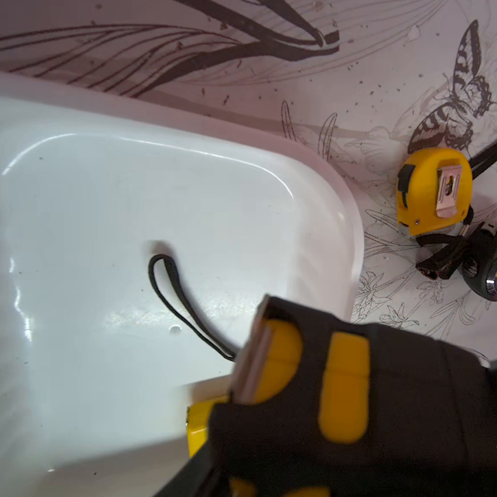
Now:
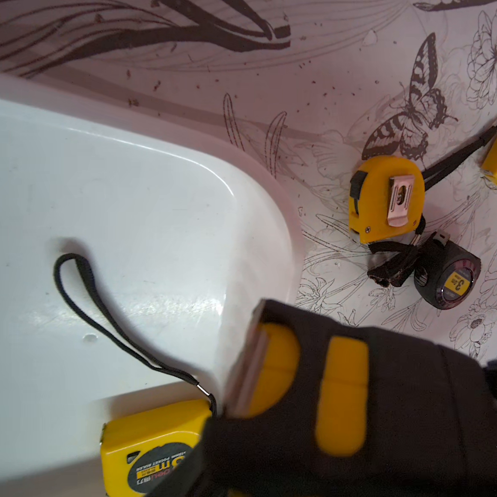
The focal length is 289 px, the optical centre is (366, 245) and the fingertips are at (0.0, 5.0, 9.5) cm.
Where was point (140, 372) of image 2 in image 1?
[216, 360]
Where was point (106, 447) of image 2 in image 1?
[191, 427]
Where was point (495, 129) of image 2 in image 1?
out of view
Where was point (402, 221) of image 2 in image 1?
[450, 212]
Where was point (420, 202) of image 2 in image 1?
[468, 192]
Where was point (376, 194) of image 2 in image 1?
[424, 186]
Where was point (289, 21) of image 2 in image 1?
[337, 26]
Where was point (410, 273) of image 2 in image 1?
[458, 265]
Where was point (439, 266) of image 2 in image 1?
[489, 256]
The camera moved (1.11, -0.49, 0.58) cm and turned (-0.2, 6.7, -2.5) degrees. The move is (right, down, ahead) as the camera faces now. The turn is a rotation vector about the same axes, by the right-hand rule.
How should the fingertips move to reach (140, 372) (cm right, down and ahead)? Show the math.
Same point in image 1: (216, 360)
Lens distortion: small
With the camera's turn undone = (216, 360) rotated by (0.2, -6.7, 2.5) degrees = (165, 359)
Parallax in x = 165 - 140 = 25 px
Pixels from centre = 165 - 366 = -201 px
Depth = (focal length · move right - pixels from centre · move ahead) / parallax = (289 · 1.11 - (-201) · 0.58) / 25 = (320.79 - (-116.58)) / 25 = 437.37 / 25 = 17.5 cm
Right of the camera ≈ -13.7 cm
Down from the camera ≈ 7.2 cm
Offset = (right, down, depth) - fingertips = (-13.7, 7.2, 17.5) - (0.0, 5.0, 9.5) = (-13.7, 2.2, 8.0) cm
Would the fingertips close on that exact spot? no
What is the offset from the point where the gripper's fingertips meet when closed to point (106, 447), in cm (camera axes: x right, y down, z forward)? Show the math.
Same point in image 1: (191, 427)
Lens distortion: small
With the camera's turn undone = (191, 427) rotated by (0.2, -6.7, 2.5) degrees = (133, 432)
Parallax in x = 133 - 106 = 27 px
Pixels from centre = 133 - 366 = -233 px
Depth = (focal length · move right - pixels from centre · move ahead) / parallax = (289 · 1.11 - (-233) · 0.58) / 27 = (320.79 - (-135.14)) / 27 = 455.93 / 27 = 16.9 cm
Right of the camera ≈ -15.3 cm
Down from the camera ≈ 11.2 cm
Offset = (right, down, depth) - fingertips = (-15.3, 11.2, 16.9) - (0.0, 5.0, 9.5) = (-15.3, 6.2, 7.4) cm
Would the fingertips close on that exact spot? no
